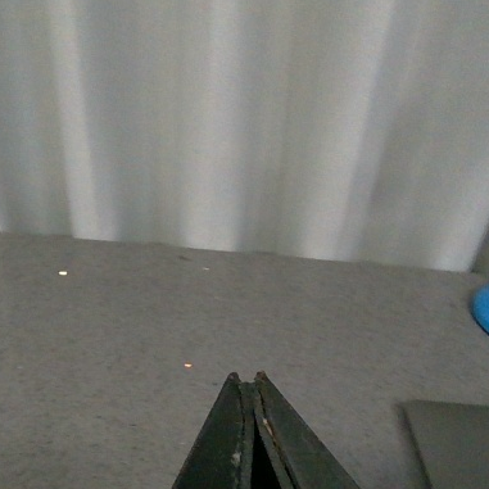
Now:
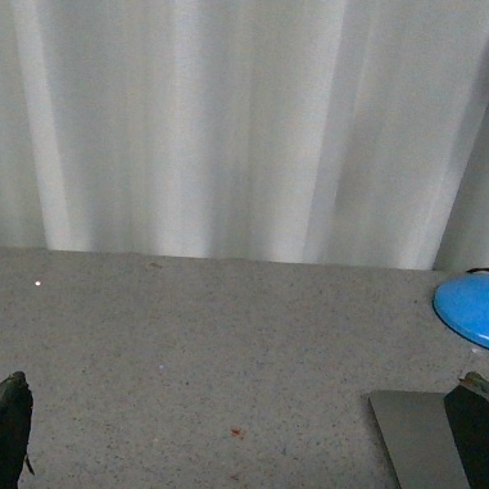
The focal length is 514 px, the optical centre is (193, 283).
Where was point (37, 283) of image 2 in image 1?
[63, 272]
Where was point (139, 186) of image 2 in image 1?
[168, 176]
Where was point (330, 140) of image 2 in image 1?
[370, 134]
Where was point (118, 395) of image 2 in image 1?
[144, 394]
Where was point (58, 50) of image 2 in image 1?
[91, 34]
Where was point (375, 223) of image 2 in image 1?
[412, 222]
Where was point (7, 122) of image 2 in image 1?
[36, 107]
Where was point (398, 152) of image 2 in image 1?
[441, 148]
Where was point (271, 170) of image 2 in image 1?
[306, 163]
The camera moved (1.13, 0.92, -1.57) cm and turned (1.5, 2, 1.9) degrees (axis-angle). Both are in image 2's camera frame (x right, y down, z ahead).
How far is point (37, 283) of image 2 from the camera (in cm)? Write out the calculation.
Match in image 1: (63, 272)
Lens distortion: small
Corrected for the turn = (63, 272) rotated by (-1.5, -2, -1.9) degrees = (44, 290)
Shift in x = 44 - 37 = 7 px, too small to triangulate
Depth by eye ~ 59.5 cm
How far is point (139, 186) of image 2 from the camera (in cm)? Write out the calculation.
Match in image 1: (168, 176)
Lens distortion: small
Corrected for the turn = (168, 176) rotated by (-1.5, -2, -1.9) degrees = (147, 191)
Shift in x = 147 - 139 = 8 px, too small to triangulate
Depth by eye ~ 63.4 cm
